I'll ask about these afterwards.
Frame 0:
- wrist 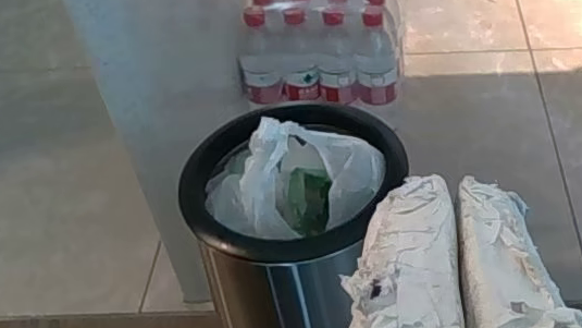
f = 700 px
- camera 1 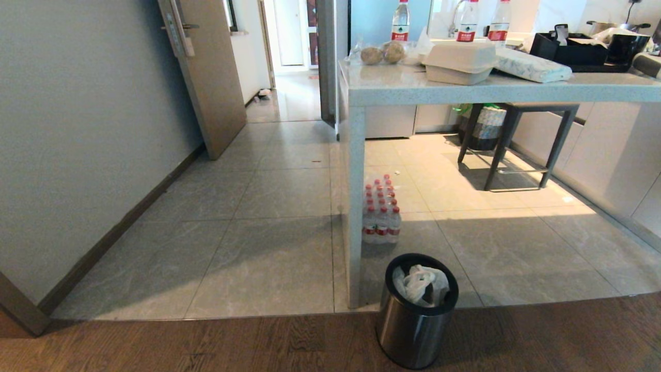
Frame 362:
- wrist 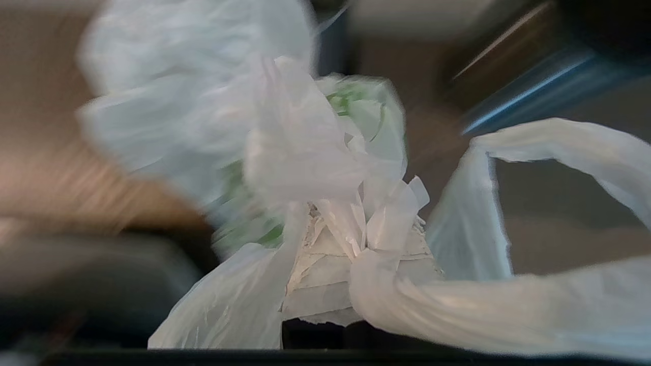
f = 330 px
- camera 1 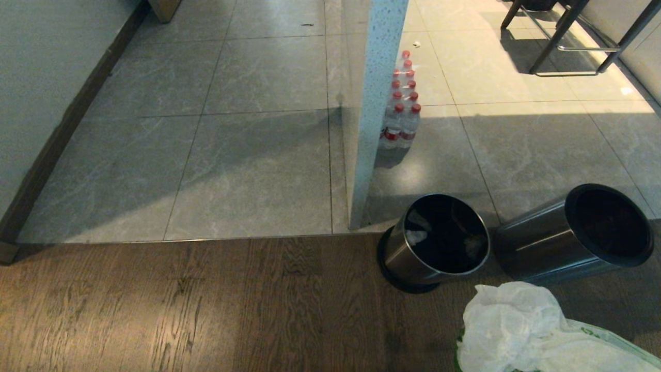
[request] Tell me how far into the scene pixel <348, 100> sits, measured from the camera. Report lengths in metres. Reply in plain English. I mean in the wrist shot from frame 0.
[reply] It's 1.18m away.
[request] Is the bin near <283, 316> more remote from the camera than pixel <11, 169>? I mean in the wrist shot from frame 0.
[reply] no
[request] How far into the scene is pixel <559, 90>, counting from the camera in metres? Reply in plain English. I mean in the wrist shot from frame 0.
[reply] Maybe 1.25m.
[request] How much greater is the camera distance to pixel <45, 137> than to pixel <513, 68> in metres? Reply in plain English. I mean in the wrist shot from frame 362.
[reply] Roughly 0.21m farther from the camera.
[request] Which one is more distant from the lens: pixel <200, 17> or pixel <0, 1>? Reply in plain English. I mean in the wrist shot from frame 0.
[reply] Pixel <0, 1>.
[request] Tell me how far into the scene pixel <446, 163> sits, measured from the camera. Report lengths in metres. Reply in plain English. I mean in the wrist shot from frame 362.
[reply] I'd say 0.67m.
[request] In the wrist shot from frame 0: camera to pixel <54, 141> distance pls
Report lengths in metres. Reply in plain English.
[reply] About 1.32m from the camera.
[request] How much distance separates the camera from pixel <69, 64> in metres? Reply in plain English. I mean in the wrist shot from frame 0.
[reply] Roughly 1.52m from the viewpoint.
